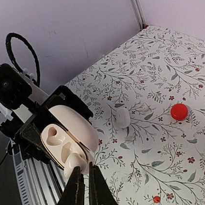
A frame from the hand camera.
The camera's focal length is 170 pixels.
- With respect to the gripper, is the flat red disc near 179,112 located on the left or on the right?
[A] left [B] right
- B
